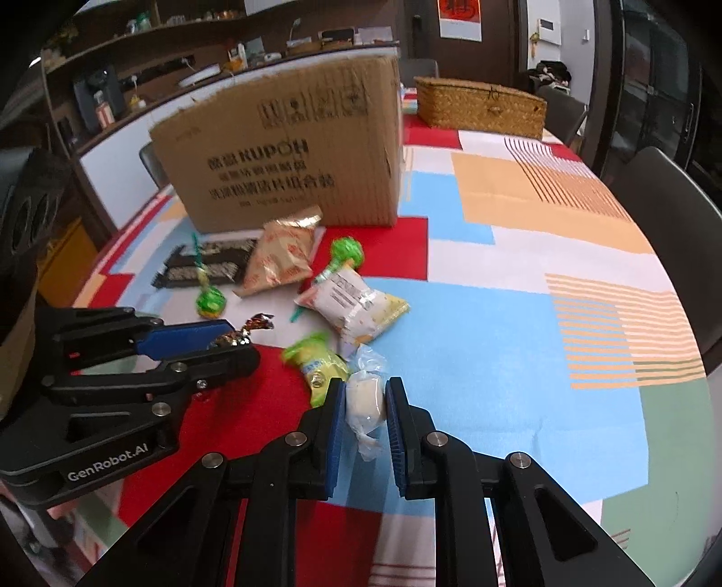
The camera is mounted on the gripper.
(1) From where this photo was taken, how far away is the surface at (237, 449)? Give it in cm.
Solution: 13.7 cm.
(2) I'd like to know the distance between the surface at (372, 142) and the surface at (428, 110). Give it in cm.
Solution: 37.5 cm.
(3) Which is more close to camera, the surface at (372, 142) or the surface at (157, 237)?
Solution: The surface at (372, 142).
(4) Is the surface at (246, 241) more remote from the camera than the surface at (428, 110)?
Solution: No.
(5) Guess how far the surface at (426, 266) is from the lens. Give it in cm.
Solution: 20.8 cm.
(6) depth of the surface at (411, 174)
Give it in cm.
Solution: 30.5 cm.
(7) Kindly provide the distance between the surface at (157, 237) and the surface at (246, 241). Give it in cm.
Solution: 20.3 cm.
